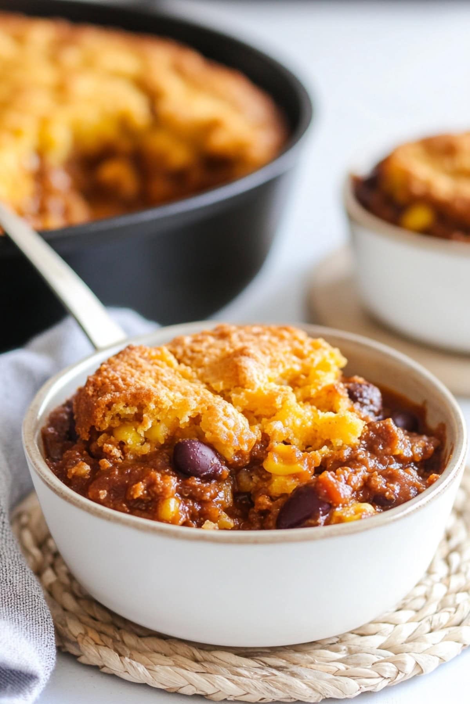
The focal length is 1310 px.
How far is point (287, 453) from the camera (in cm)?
37.7
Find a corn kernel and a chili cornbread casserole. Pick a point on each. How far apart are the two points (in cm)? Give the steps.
Corn kernel: pixel (351, 512), depth ≈ 36.1 cm
Chili cornbread casserole: pixel (239, 435), depth ≈ 37.9 cm
Offset across the image ≈ 3.7 cm
Depth offset = 37.9 - 36.1 = 1.8 cm
Straight-line distance = sqrt(offset across the image^2 + depth offset^2) = sqrt(3.7^2 + 1.8^2) = 4.1 cm
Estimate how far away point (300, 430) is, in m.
0.387
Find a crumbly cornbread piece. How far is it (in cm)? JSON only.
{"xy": [224, 397], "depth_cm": 39.9}
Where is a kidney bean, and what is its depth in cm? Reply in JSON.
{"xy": [301, 507], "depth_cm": 36.1}
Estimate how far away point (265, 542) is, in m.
0.343
